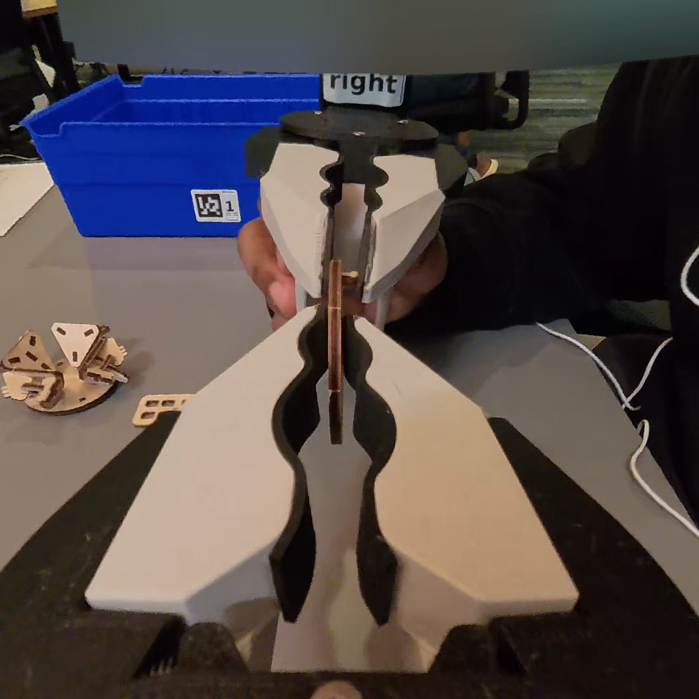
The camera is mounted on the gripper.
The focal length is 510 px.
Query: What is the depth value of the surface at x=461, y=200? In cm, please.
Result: About 35.1 cm
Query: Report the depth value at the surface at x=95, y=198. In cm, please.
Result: About 45.3 cm
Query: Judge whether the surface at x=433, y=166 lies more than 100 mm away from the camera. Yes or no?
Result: Yes
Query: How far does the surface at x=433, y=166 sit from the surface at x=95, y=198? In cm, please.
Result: About 36.3 cm
